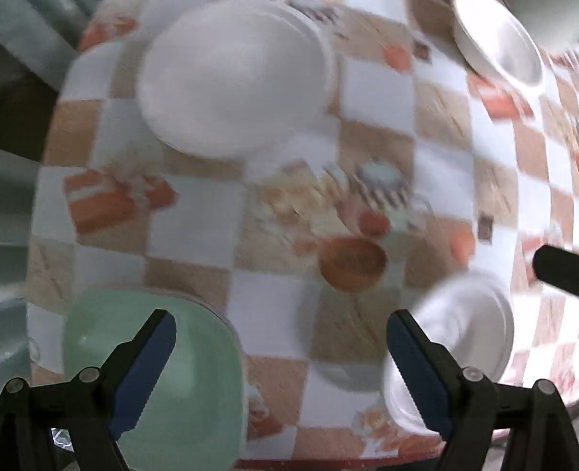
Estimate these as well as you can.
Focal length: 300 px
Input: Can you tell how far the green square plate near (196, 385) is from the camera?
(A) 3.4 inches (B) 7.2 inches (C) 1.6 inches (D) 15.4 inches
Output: B
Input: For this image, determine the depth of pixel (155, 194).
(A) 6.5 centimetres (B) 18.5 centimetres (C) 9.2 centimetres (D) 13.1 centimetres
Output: B
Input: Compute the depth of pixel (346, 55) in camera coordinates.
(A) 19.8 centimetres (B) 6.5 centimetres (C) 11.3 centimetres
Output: A
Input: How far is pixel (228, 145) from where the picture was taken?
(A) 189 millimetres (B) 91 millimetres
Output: A
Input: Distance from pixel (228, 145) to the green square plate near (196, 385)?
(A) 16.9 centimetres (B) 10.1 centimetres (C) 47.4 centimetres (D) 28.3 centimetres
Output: A
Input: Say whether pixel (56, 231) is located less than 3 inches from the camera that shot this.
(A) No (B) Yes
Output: A
